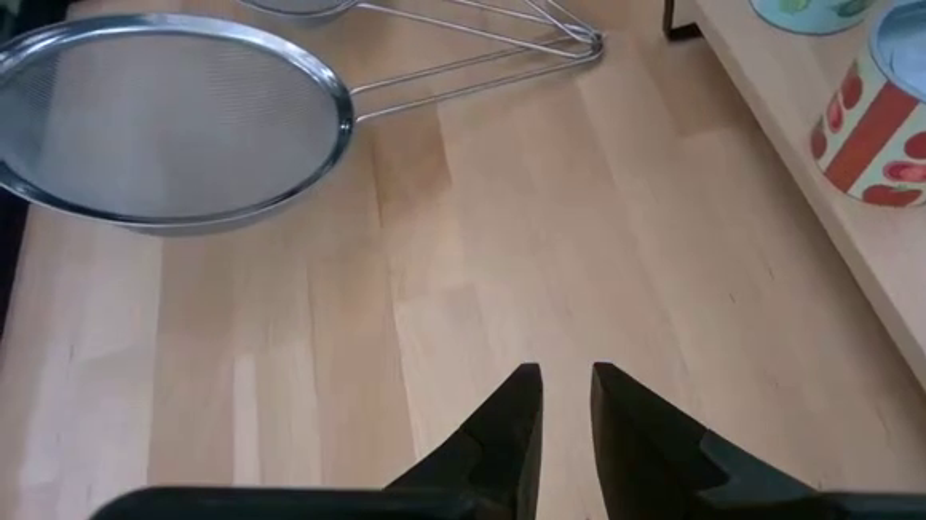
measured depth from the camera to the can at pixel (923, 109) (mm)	181
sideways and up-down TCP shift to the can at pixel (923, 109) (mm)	right by 134, up by 55
